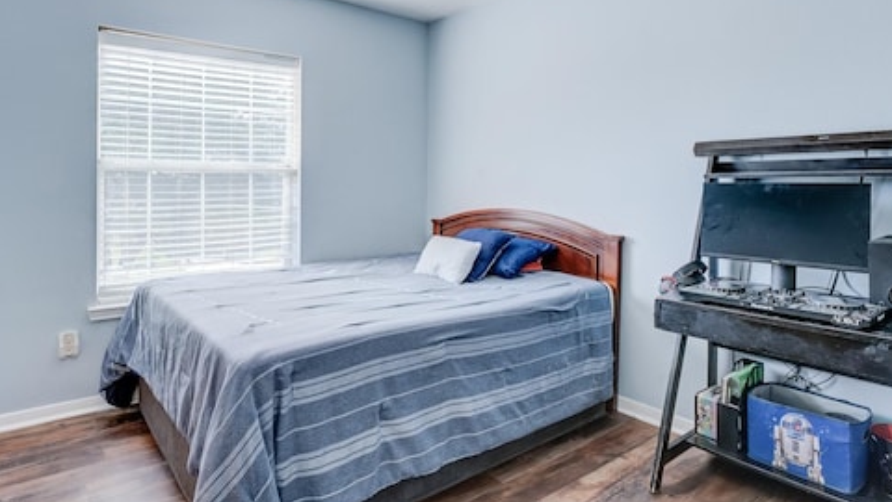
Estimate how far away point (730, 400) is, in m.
2.273
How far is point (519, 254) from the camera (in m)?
3.115
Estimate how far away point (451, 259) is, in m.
3.097
